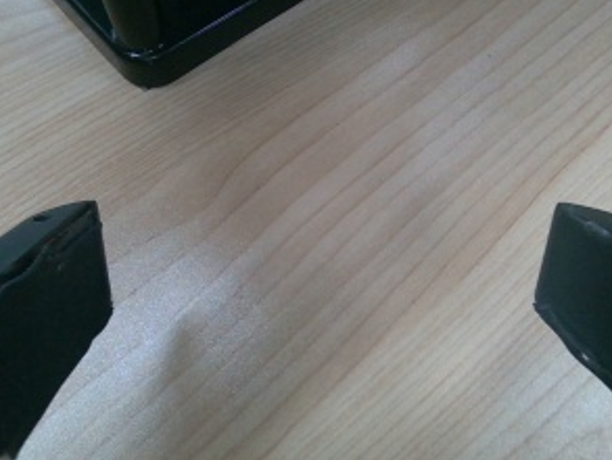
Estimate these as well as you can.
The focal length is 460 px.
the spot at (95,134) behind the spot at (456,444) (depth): 3 cm.
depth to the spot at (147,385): 12 cm.
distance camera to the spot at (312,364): 13 cm.
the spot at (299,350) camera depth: 13 cm.
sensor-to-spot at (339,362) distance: 13 cm.
